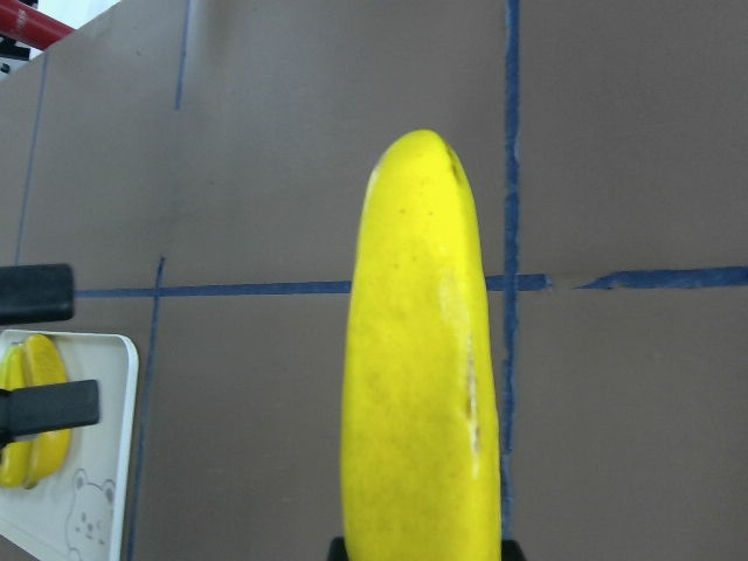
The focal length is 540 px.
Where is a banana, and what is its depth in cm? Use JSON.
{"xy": [418, 438], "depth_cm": 11.0}
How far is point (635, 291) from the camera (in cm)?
29.9
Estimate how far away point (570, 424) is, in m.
0.310
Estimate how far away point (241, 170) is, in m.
0.526
